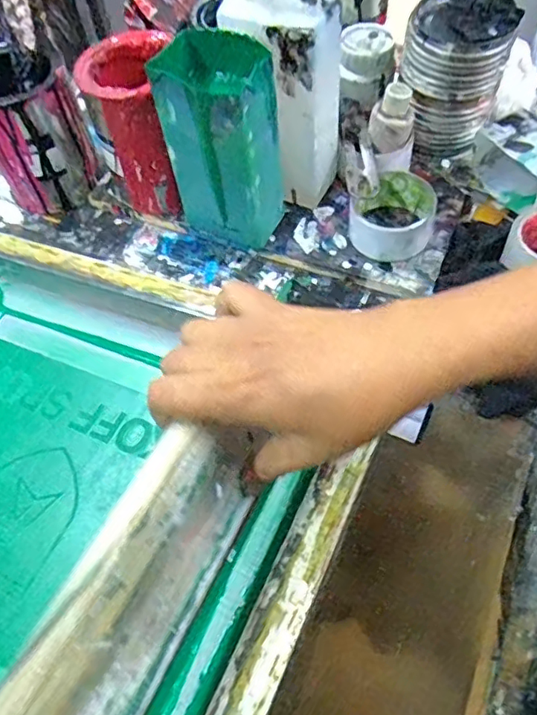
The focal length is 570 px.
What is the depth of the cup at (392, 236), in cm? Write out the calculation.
Edges: (392, 171), (392, 262)
Physical size ≈ 9.2 cm
Apparent size = 262 − 171 = 91 px
Distance = focal length × physical size / apparent size = 570 × 9.2 / 91 = 57.6 cm
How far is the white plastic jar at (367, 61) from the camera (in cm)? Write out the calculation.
Edges: (367, 22), (367, 111)
Physical size ≈ 9.7 cm
Apparent size = 111 − 22 = 89 px
Distance = focal length × physical size / apparent size = 570 × 9.7 / 89 = 62.1 cm
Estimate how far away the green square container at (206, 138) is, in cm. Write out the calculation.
Edges: (203, 28), (229, 243)
Physical size ≈ 20.1 cm
Apparent size = √((229 − 203)² + (243 − 28)²) = 217 px
Distance = focal length × physical size / apparent size = 570 × 20.1 / 217 = 52.8 cm
